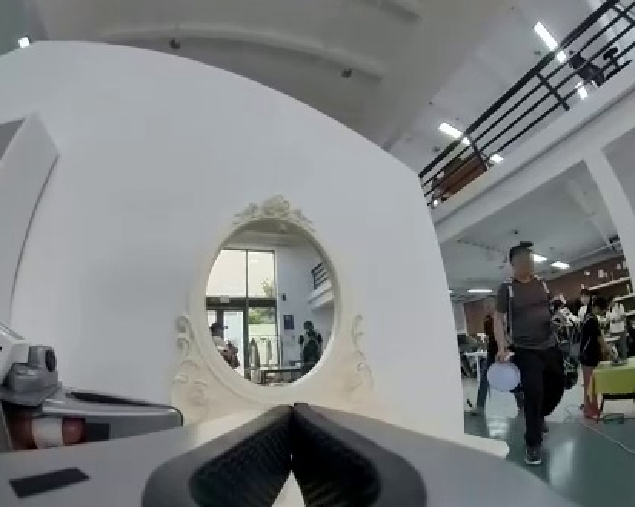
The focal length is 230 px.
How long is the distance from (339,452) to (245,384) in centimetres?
63.9

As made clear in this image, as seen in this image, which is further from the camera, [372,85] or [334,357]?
[372,85]

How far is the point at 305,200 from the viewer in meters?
0.919

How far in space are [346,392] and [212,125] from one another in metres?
1.194

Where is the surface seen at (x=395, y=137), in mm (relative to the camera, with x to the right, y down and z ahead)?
(1628, -2411, 4612)

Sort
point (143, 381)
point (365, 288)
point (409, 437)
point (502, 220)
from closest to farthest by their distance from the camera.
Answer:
point (409, 437), point (143, 381), point (365, 288), point (502, 220)

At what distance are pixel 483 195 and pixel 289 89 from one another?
3.422 meters

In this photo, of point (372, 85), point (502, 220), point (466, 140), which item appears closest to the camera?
point (502, 220)

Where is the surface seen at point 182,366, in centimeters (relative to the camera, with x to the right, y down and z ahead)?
(-38.0, 31.2, 53.7)

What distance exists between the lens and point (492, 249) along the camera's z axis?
12.519ft

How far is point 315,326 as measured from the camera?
2.557 ft

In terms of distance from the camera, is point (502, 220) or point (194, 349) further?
point (502, 220)

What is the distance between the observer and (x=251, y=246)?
2.616ft

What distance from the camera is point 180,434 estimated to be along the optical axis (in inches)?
2.24

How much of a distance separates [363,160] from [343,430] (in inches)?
50.84

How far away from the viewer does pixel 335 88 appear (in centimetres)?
379.9

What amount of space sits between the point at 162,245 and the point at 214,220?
19.2cm

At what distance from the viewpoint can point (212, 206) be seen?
76.6 cm

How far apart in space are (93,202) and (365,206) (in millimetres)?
1064

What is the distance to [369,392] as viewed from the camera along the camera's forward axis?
0.706 m

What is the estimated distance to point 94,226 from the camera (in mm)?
556

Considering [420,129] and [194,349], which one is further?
[420,129]

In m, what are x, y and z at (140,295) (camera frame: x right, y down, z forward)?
(-0.514, 0.110, 0.557)
